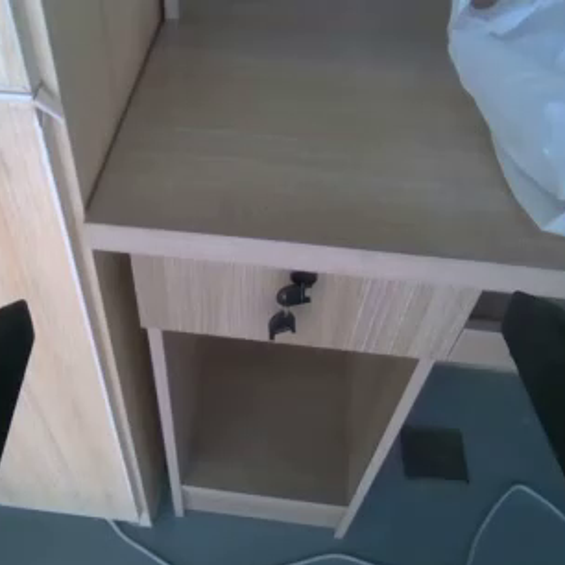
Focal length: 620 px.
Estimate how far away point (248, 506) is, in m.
0.943
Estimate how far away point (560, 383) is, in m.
0.114
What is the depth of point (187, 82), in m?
0.562
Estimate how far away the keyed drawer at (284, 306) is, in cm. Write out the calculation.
Actual size ≈ 27.5 cm
Edge pixels: (137, 291), (462, 325)
Apparent size = √((462 - 137)² + (325 - 291)²) = 327 px
Depth = focal length · actual size / apparent size = 620 · 27.5 / 327 = 52.1 cm
